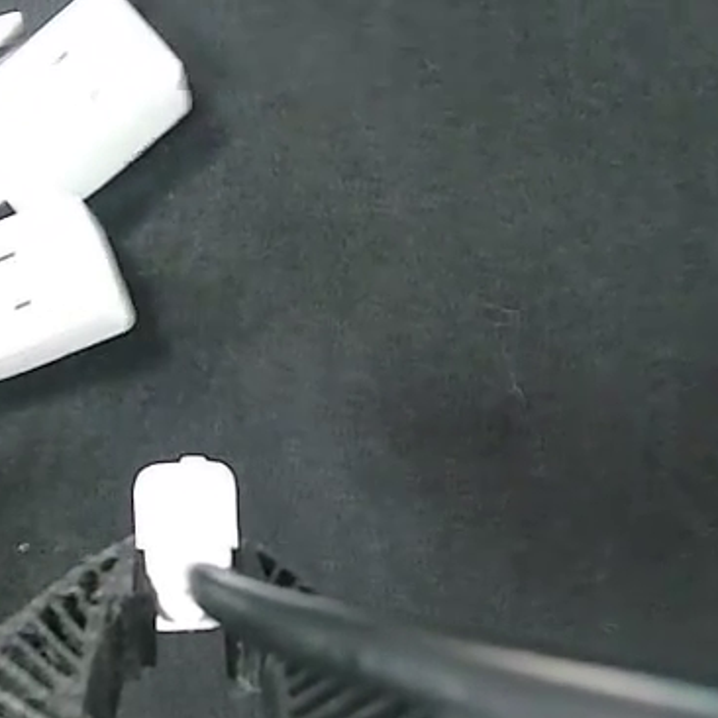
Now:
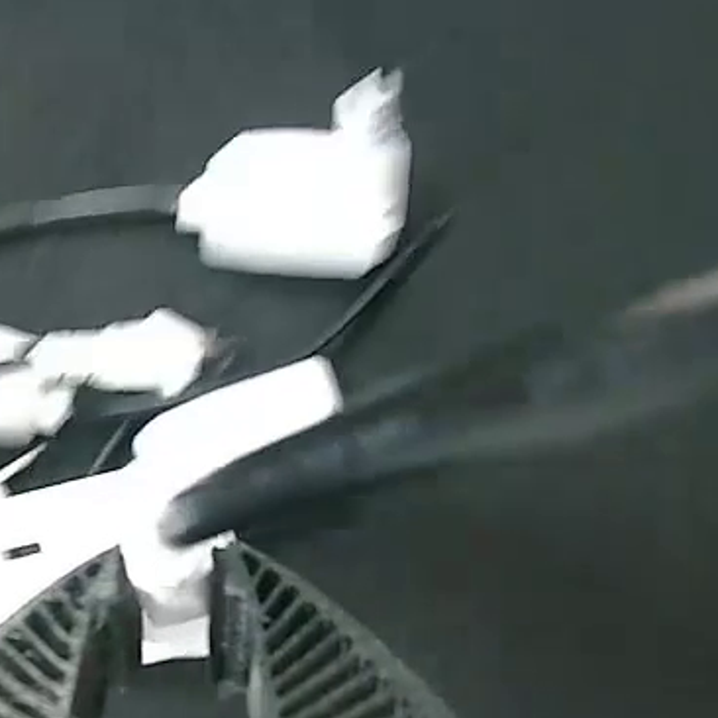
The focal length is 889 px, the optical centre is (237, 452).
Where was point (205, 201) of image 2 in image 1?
out of view
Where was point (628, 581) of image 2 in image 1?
[556, 78]
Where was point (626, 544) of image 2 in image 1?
[543, 37]
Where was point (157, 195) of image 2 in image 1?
out of view
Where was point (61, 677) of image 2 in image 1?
on the gripper
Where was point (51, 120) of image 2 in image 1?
out of view
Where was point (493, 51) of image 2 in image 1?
out of view
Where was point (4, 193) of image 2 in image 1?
out of view
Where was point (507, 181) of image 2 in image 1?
out of view
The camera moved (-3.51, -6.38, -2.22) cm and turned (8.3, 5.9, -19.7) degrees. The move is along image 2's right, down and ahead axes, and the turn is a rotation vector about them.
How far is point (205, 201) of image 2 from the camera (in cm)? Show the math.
Match in image 1: out of view, so can't triangulate
Depth ≈ 25.0 cm
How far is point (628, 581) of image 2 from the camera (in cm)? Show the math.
Match in image 1: (556, 78)
Lens distortion: small
With the camera's turn undone = (556, 78) rotated by (-8.3, -5.9, 19.7) degrees = (525, 332)
Parallax in y = 332 − 581 = -249 px
Pixels from centre = 332 − 452 = -120 px
Depth = (focal length × move down − pixels from centre × move ahead) ÷ parallax = (889 × (-6.38) − (-120) × (-2.22)) ÷ (-249) = (-5671.82 − 266.4) ÷ (-249) = -5938.22 ÷ (-249) = 23.8 cm
